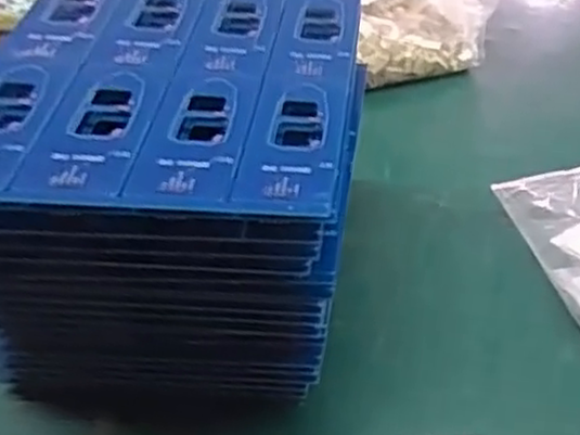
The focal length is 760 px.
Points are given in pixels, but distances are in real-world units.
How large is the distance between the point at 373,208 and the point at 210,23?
0.574 ft

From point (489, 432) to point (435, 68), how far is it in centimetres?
34.3

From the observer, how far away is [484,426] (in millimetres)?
398

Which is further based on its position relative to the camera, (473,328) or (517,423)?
(473,328)

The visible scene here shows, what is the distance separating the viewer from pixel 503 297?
0.468 meters

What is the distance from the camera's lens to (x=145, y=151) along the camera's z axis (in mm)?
338

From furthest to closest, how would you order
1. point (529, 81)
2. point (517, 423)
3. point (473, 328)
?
point (529, 81) > point (473, 328) > point (517, 423)

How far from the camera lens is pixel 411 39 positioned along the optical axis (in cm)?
63.4

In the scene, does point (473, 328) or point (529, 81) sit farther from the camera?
point (529, 81)

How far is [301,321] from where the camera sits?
1.222ft

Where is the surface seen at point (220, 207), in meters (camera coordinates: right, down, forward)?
(-0.024, -0.003, 0.313)

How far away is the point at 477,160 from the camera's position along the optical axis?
0.571 m

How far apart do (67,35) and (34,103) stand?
0.054 meters

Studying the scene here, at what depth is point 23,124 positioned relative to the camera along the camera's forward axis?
1.169ft

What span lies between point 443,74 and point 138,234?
38.7 centimetres

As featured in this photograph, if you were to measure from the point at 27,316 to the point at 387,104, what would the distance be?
327mm

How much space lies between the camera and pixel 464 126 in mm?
604

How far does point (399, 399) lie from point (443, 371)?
3.3cm

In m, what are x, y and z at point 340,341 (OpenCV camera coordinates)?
(0.032, 0.072, 0.449)

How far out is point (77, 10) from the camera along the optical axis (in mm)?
425

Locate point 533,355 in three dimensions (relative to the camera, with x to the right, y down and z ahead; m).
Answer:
(0.145, 0.082, 0.431)

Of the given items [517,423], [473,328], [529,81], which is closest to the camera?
[517,423]
